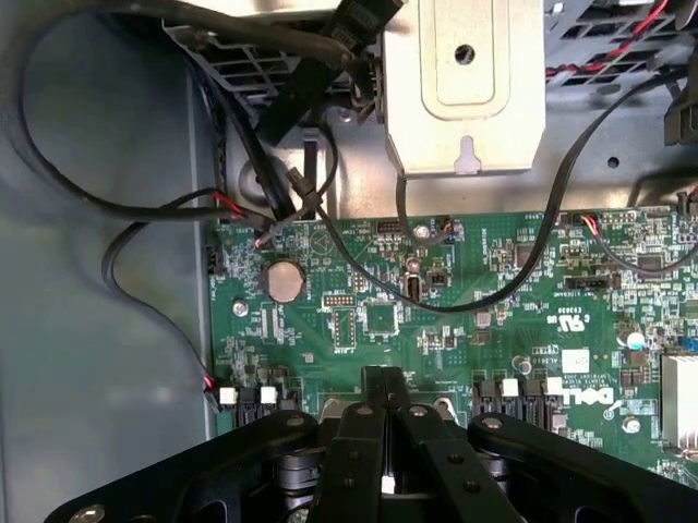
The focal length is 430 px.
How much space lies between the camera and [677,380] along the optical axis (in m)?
0.198

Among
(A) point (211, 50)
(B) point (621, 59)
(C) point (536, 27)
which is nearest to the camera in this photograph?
(C) point (536, 27)

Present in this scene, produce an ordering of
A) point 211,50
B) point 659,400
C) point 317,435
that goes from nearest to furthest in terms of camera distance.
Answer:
1. point 317,435
2. point 211,50
3. point 659,400

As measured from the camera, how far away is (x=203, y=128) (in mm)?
222

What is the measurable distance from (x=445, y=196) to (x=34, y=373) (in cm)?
18.7

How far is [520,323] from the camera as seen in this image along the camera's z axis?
213 millimetres

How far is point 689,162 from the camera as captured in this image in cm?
21.6

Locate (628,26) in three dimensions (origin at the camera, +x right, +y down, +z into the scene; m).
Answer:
(0.100, -0.086, 0.152)

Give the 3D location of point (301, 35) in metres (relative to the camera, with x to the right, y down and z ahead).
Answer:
(-0.014, -0.068, 0.126)

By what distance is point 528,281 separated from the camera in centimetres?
21.2

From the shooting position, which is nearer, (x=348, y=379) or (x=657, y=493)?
(x=657, y=493)

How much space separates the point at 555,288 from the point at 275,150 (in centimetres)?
16.3

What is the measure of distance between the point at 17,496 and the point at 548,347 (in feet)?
0.693

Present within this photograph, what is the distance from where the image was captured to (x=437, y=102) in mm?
131

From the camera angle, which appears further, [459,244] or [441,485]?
[459,244]

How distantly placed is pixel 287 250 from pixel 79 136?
107 mm

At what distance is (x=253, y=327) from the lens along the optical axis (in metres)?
0.224

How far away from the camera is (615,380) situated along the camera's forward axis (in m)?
0.211

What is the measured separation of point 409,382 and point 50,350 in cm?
15.6

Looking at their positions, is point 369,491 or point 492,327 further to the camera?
point 492,327

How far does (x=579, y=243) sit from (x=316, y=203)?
0.131m

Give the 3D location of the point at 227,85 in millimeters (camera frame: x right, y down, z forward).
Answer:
(-55, -83, 195)

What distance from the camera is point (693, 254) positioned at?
18.7 centimetres
